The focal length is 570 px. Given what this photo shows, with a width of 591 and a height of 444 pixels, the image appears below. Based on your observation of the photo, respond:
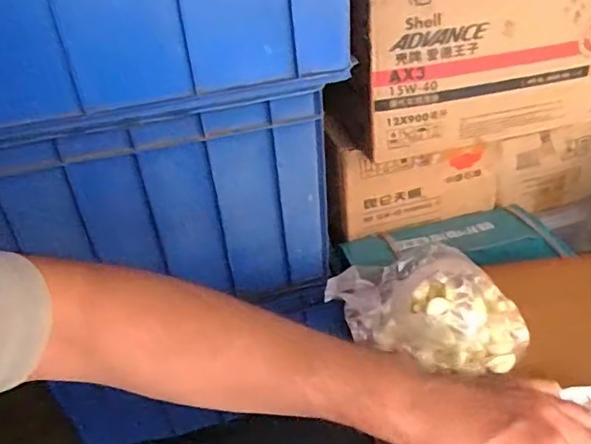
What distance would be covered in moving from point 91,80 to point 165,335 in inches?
19.05

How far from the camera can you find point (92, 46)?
71.0cm

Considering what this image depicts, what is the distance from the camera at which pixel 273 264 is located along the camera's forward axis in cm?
83.2

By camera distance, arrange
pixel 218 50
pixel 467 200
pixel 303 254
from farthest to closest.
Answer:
pixel 467 200, pixel 303 254, pixel 218 50

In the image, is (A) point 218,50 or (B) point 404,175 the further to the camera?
(B) point 404,175

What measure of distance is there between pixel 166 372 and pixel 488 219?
726 millimetres

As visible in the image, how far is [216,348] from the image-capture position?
37.0 centimetres

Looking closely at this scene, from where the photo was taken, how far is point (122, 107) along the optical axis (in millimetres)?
664

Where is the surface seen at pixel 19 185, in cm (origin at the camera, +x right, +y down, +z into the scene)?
(-33.5, -4.4, 69.1)

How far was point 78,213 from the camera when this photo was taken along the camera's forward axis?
28.87 inches

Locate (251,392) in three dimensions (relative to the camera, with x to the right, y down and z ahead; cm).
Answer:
(-2.9, 11.2, 37.3)

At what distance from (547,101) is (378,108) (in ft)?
0.794

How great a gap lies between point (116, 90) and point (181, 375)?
0.493 m

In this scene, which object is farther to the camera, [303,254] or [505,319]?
[303,254]

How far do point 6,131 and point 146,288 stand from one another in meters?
0.381

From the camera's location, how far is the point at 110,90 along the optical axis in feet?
2.468

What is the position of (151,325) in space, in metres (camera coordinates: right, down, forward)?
(-0.094, 0.067, 0.372)

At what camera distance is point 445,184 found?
3.025 feet

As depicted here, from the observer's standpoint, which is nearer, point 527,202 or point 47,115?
point 47,115

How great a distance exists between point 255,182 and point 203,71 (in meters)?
0.161

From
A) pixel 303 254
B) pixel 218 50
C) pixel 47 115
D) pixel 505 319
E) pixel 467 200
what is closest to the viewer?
pixel 505 319

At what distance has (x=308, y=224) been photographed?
81.8cm

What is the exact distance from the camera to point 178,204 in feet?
2.484
